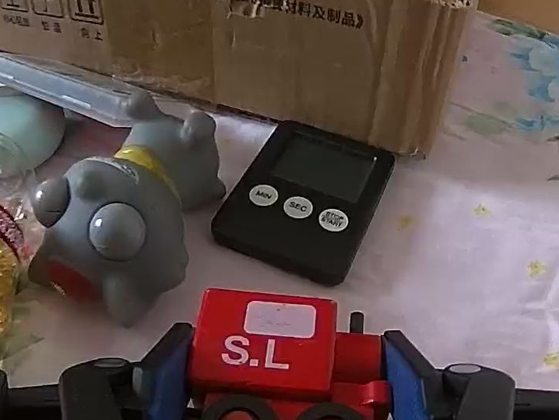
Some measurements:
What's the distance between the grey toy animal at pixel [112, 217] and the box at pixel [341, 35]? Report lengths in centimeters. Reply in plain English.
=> The straight-line distance between the grey toy animal at pixel [112, 217] and the box at pixel [341, 35] is 10.9 centimeters.
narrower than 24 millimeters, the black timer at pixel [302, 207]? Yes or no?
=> No
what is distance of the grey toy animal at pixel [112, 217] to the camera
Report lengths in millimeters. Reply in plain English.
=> The grey toy animal at pixel [112, 217] is at a depth of 168 millimeters.
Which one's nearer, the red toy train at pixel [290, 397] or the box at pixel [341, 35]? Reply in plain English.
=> Of the red toy train at pixel [290, 397] and the box at pixel [341, 35], the one in front from the camera's view is the red toy train.
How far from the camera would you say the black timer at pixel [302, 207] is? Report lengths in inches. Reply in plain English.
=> Along the camera's viewing axis, the black timer at pixel [302, 207] is 8.5 inches out.
